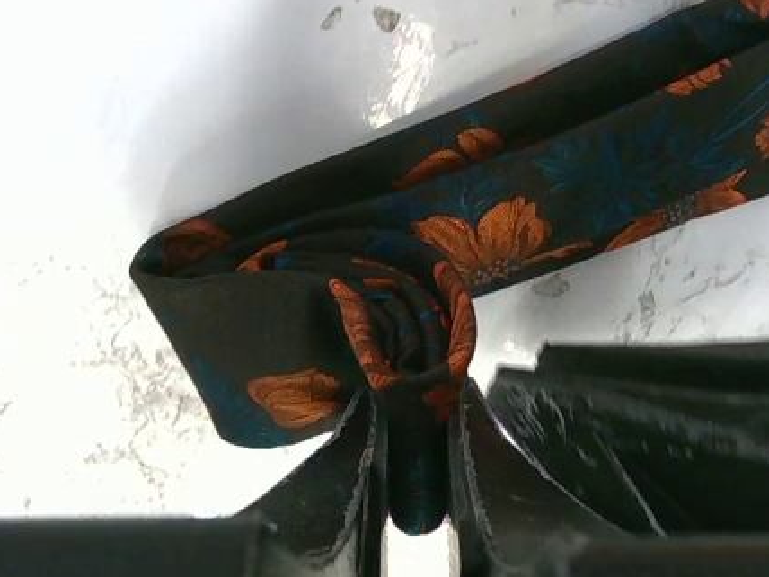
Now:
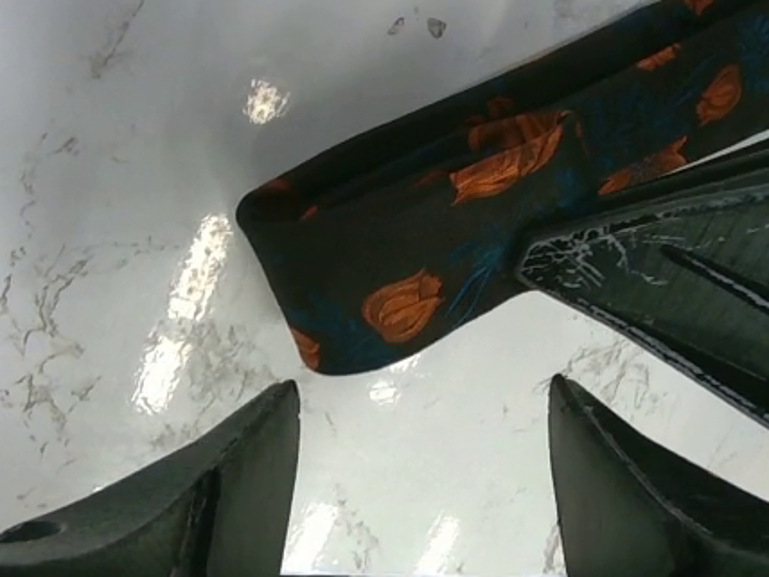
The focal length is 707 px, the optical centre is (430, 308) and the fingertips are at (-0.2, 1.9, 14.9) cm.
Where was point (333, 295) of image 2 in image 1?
[217, 368]
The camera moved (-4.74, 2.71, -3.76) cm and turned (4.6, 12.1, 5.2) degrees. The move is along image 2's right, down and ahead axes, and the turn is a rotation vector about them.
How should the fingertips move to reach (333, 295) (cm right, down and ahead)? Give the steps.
Same point in image 1: (217, 368)
Lens distortion: small
Without the rotation = (217, 368) rotated by (-4.6, -12.1, -5.2) degrees = (47, 463)
Shift in x = 47 − 333 = -286 px
Pixels from centre = 47 − 430 = -383 px
Depth = (focal length × move right − pixels from centre × move ahead) / shift = (707 × (-4.74) − (-383) × (-3.76)) / (-286) = (-3351.18 − 1440.08) / (-286) = -4791.26 / (-286) = 16.8 cm
Right of the camera = (x − centre x) × depth / focal length = (333 − 430) × 16.8 / 707 = -2.3 cm
Down from the camera = (y − centre y) × depth / focal length = (295 − 308) × 16.8 / 707 = -0.3 cm
From the fingertips = (right, down, depth) − fingertips = (-2.3, -0.3, 16.8) − (-0.2, 1.9, 14.9) = (-2.1, -2.2, 1.9) cm
Between the fingers? no
